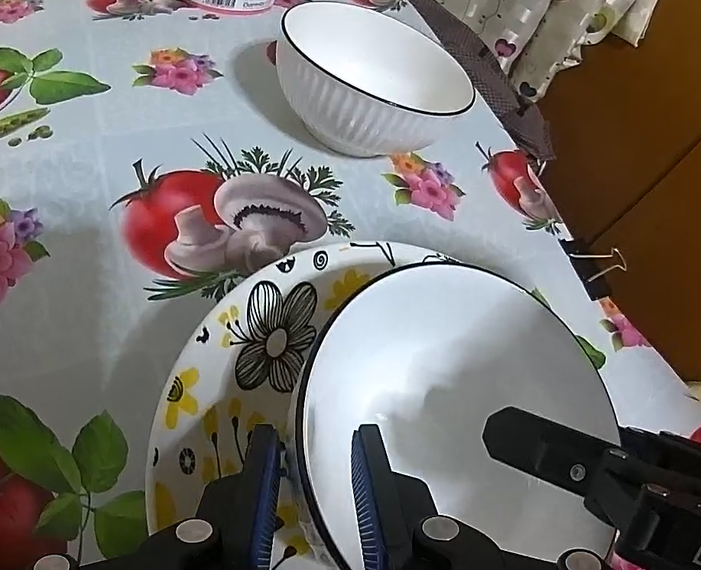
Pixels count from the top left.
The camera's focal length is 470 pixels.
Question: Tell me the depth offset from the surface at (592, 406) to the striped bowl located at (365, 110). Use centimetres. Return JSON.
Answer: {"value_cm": 6.1}

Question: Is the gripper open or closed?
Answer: Partly open

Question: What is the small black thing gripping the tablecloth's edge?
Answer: A binder clip

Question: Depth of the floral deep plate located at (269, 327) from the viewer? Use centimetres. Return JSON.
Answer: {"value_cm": 15.8}

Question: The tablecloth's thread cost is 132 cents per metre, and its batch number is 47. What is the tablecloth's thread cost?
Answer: 132 cents per metre

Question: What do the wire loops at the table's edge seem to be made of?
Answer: They seem to be made of metal.

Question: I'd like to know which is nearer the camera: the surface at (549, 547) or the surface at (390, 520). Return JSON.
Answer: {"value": "surface at (390, 520)"}

